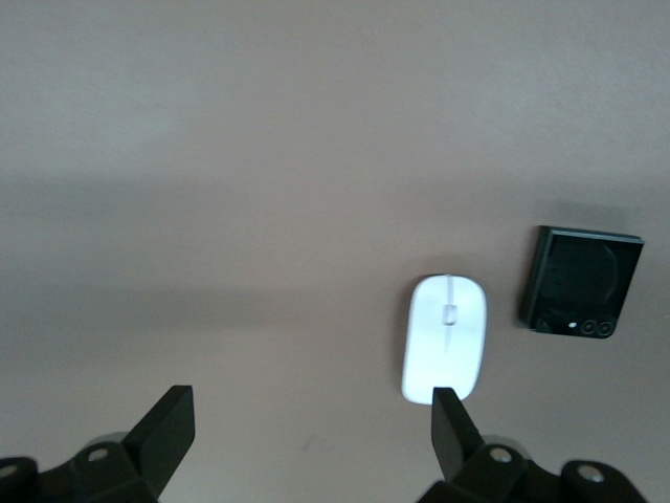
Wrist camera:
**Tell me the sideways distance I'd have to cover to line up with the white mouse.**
Right: 3.6 in.

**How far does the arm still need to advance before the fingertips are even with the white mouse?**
5.4 in.

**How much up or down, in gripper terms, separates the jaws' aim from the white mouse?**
Up: 0.4 in.

